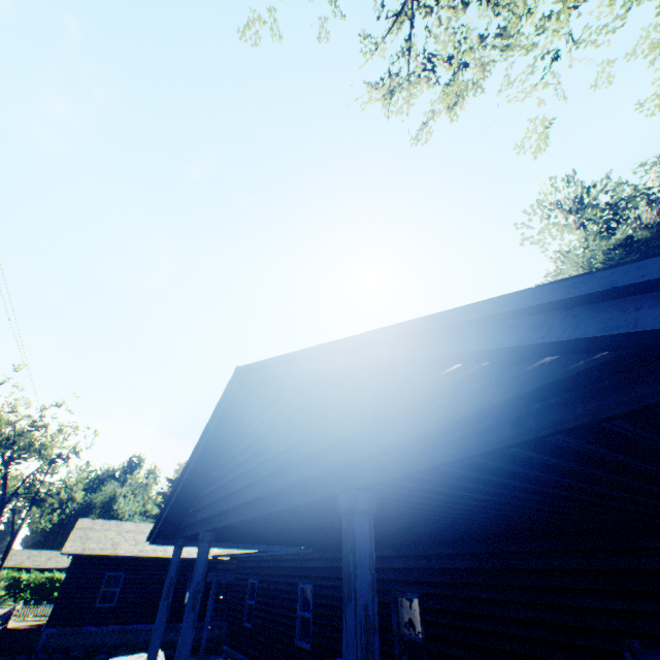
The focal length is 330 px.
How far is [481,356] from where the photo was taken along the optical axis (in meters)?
1.62

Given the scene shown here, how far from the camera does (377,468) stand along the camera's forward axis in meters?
2.66

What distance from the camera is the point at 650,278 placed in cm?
99

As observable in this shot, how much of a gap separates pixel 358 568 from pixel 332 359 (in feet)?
5.30

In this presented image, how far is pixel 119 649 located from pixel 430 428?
27.7m

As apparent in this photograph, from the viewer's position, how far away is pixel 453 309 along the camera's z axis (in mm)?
1658

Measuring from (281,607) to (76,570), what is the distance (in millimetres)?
15861

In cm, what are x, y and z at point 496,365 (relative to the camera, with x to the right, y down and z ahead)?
(103, 22, 204)

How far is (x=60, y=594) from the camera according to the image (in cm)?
1894

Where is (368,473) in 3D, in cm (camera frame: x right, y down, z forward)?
(32, 119, 274)

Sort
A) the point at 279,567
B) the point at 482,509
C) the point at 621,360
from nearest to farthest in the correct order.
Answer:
1. the point at 621,360
2. the point at 482,509
3. the point at 279,567

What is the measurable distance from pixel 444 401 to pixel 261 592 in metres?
16.0

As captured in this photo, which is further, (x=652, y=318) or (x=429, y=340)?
(x=429, y=340)

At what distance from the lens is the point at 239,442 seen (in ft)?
20.3

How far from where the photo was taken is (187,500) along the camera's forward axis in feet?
24.8

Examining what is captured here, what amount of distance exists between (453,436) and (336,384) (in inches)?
68.0

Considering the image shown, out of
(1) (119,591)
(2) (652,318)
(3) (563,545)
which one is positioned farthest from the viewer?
(1) (119,591)

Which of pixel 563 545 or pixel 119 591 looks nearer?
pixel 563 545

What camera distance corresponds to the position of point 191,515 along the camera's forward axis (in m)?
7.62

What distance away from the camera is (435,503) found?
329 centimetres

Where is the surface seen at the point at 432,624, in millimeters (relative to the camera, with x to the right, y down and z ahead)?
(2190, 6284, 7043)

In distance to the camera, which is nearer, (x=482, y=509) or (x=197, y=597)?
(x=482, y=509)

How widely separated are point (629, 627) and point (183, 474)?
7.76 metres
